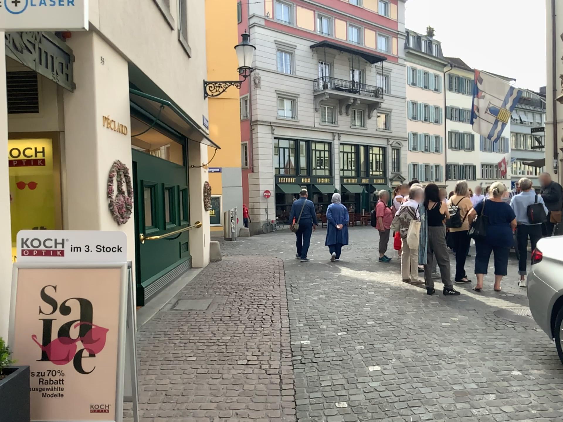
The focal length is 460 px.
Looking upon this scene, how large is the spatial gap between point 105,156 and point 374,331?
325 centimetres

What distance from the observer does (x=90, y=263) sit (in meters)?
2.65

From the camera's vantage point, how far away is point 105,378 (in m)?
2.59

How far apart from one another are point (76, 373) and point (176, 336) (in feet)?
7.77

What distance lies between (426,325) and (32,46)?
14.7 feet

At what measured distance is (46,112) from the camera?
4.35m

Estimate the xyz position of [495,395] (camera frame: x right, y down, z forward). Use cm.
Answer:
(152, 129, 324)

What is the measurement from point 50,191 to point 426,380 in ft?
12.1

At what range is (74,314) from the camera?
2.64m

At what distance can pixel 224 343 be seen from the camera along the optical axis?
4.72 meters

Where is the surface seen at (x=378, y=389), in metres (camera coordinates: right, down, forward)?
(0.76, 1.34, 3.50)

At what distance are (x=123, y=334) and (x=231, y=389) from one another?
4.38ft

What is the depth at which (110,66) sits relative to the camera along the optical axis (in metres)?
4.55

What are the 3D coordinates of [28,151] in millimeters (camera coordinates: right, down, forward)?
(-2309, -554, 4316)

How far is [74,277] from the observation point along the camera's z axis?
2.66 m

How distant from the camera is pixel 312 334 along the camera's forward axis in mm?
4957

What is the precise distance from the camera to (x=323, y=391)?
3551mm

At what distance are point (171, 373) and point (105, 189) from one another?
185 centimetres
